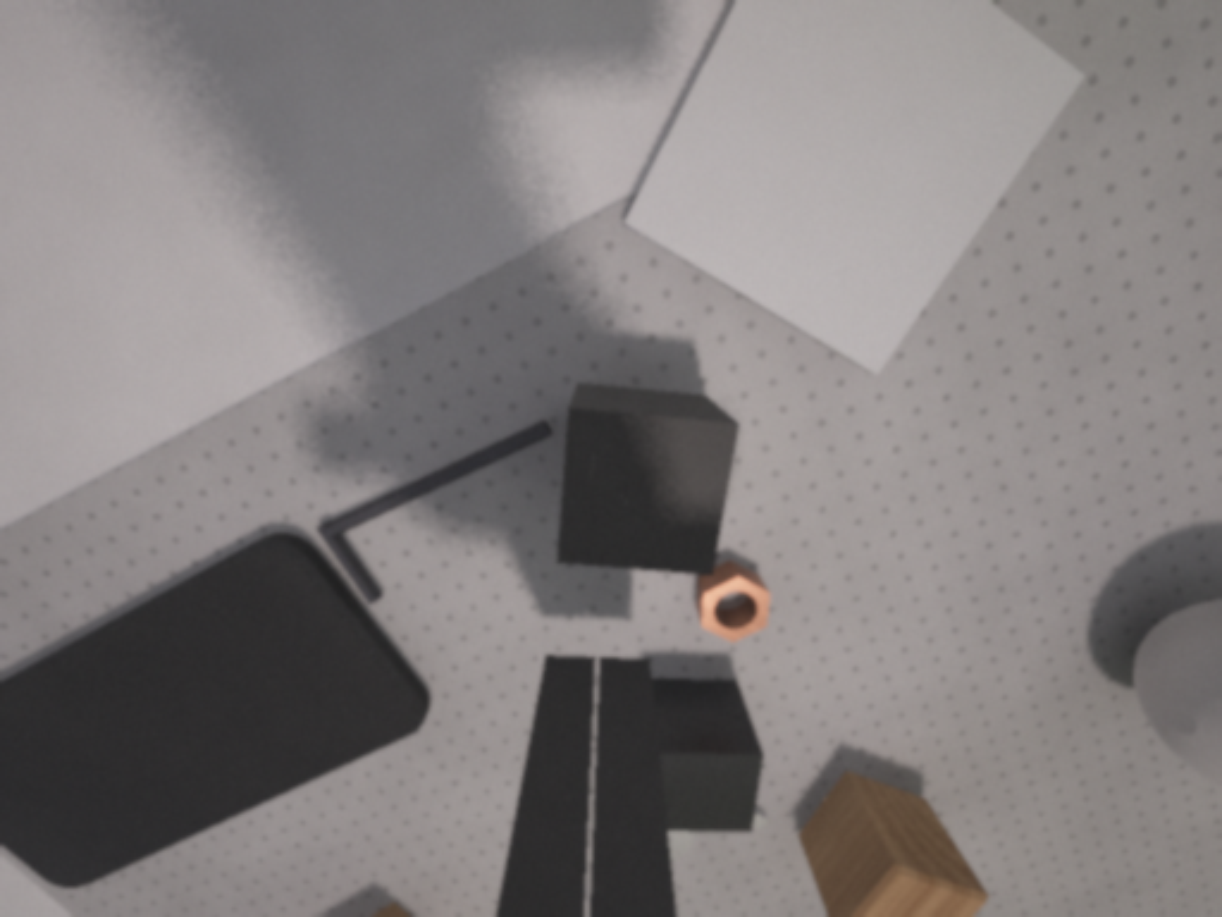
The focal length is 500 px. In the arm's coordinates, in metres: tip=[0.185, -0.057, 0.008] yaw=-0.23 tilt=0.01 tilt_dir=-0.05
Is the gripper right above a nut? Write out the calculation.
Nut: at (738, 614)
Where the gripper would land: (597, 622)
Error right in the picture ≈ 0.043 m
Error up in the picture ≈ 0.007 m
Picture right, in the arm's axes = (cos(yaw), sin(yaw)) = (cos(-0.23), sin(-0.23)) = (0.974, -0.228)
Picture up, in the arm's axes = (-sin(yaw), cos(yaw)) = (0.228, 0.974)
Move = error right × picture right + error up × picture up = 0.043 × (0.974, -0.228) + 0.007 × (0.228, 0.974) = (0.043, -0.003) m
New position = tip + move = (0.185, -0.057) + (0.043, -0.003) = (0.228, -0.060) m
Distance to move = √(0.043² + (-0.003)²) = 0.043 m
Lined up (within 0.02 m)? 0.043 ≥ 0.02, so no
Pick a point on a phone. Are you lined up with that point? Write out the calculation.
Phone: at (194, 712)
Where the gripper would land: (597, 622)
Error right in the picture ≈ -0.125 m
Error up in the picture ≈ -0.031 m
Picture right, in the arm's axes = (cos(yaw), sin(yaw)) = (cos(-0.23), sin(-0.23)) = (0.974, -0.228)
Picture up, in the arm's axes = (-sin(yaw), cos(yaw)) = (0.228, 0.974)
Move = error right × picture right + error up × picture up = -0.125 × (0.974, -0.228) + (-0.031) × (0.228, 0.974) = (-0.129, -0.002) m
New position = tip + move = (0.185, -0.057) + (-0.129, -0.002) = (0.056, -0.059) m
Distance to move = √((-0.129)² + (-0.002)²) = 0.129 m
Lined up (within 0.02 m)? 0.129 ≥ 0.02, so no
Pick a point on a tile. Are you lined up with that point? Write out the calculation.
Tile: at (848, 156)
Where the gripper would land: (597, 622)
Error right in the picture ≈ 0.054 m
Error up in the picture ≈ 0.131 m
Picture right, in the arm's axes = (cos(yaw), sin(yaw)) = (cos(-0.23), sin(-0.23)) = (0.974, -0.228)
Picture up, in the arm's axes = (-sin(yaw), cos(yaw)) = (0.228, 0.974)
Move = error right × picture right + error up × picture up = 0.054 × (0.974, -0.228) + 0.131 × (0.228, 0.974) = (0.082, 0.115) m
New position = tip + move = (0.185, -0.057) + (0.082, 0.115) = (0.267, 0.058) m
Distance to move = √(0.082² + 0.115²) = 0.141 m
Lined up (within 0.02 m)? 0.141 ≥ 0.02, so no
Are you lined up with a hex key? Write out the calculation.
Hex key: at (411, 493)
Where the gripper would land: (597, 622)
Error right in the picture ≈ -0.054 m
Error up in the picture ≈ 0.043 m
Picture right, in the arm's axes = (cos(yaw), sin(yaw)) = (cos(-0.23), sin(-0.23)) = (0.974, -0.228)
Picture up, in the arm's axes = (-sin(yaw), cos(yaw)) = (0.228, 0.974)
Move = error right × picture right + error up × picture up = -0.054 × (0.974, -0.228) + 0.043 × (0.228, 0.974) = (-0.043, 0.054) m
New position = tip + move = (0.185, -0.057) + (-0.043, 0.054) = (0.142, -0.003) m
Distance to move = √((-0.043)² + 0.054²) = 0.069 m
Lined up (within 0.02 m)? 0.069 ≥ 0.02, so no
